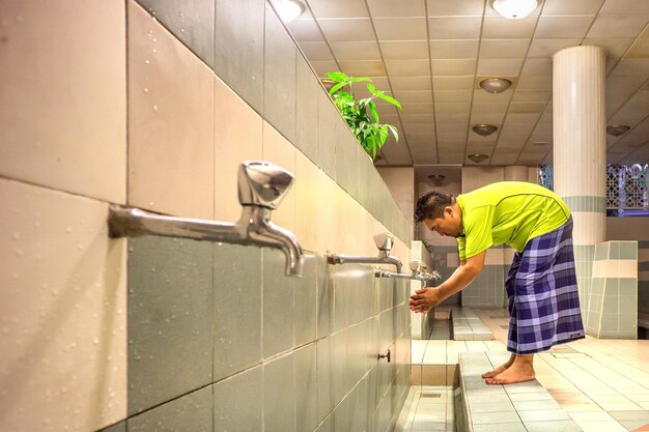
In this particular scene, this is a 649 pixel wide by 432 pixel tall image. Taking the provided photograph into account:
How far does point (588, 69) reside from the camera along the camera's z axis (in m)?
7.07

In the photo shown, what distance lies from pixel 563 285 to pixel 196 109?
9.69 ft

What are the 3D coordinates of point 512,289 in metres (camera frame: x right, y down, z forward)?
(1.12, 0.44, 3.46)

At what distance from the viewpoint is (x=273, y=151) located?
1.35 meters

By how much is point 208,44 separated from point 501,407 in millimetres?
2602

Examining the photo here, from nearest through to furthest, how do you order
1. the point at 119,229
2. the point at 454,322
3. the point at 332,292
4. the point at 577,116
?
the point at 119,229 → the point at 332,292 → the point at 577,116 → the point at 454,322

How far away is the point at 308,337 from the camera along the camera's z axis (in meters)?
1.67

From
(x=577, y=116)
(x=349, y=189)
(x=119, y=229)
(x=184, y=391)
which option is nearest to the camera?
(x=119, y=229)

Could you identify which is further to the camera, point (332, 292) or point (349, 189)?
point (349, 189)

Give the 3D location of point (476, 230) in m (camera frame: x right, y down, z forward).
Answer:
(0.80, 0.08, 3.08)

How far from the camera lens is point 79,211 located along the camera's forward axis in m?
0.64

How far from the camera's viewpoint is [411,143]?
12.4 meters

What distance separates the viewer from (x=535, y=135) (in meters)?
11.5

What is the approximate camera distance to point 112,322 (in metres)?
0.70

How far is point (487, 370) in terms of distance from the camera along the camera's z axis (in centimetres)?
435

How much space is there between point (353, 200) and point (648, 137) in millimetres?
11222

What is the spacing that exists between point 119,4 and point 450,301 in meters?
16.3

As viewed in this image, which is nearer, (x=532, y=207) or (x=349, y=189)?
(x=349, y=189)

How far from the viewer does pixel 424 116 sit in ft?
33.6

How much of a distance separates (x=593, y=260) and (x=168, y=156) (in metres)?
7.28

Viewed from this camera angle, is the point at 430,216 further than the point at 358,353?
Yes

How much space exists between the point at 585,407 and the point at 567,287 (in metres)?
0.67

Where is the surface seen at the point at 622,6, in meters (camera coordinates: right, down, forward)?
(3.00, -2.11, 5.88)
